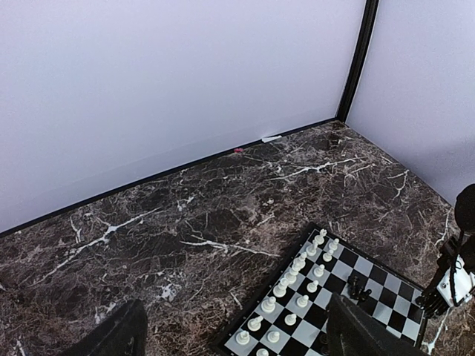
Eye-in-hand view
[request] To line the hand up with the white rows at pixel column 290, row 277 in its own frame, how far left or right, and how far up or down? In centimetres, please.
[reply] It's 8.5 cm to the right and 19.2 cm down in the gripper's frame.
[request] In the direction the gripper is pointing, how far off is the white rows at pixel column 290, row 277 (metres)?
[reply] About 0.202 m along the axis.
